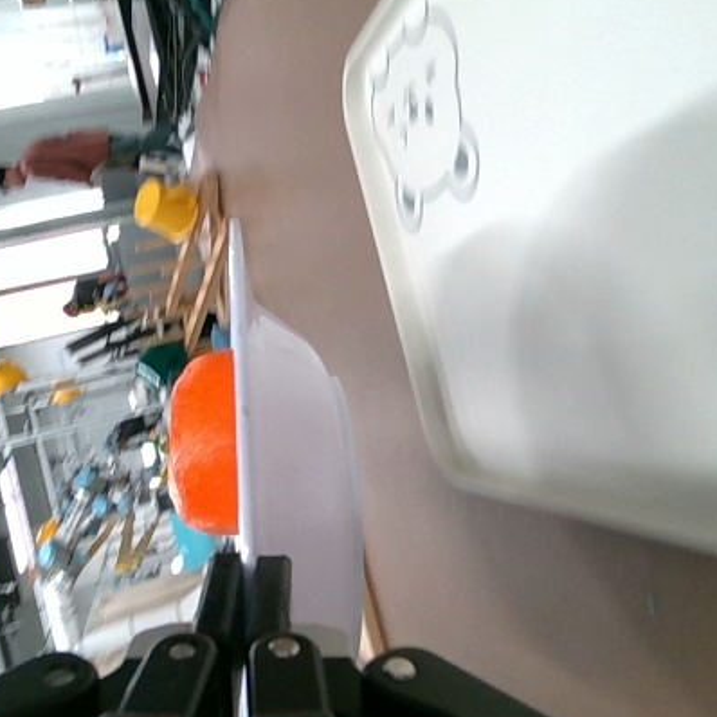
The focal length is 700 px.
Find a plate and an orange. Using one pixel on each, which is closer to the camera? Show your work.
Plate: at (294, 458), depth ≈ 17.8 cm
Orange: at (202, 440), depth ≈ 22.8 cm
Comparison: 17.8 < 22.8
Closer: plate
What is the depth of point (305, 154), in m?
0.597
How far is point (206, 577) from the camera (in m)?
0.147
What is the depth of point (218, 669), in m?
0.116
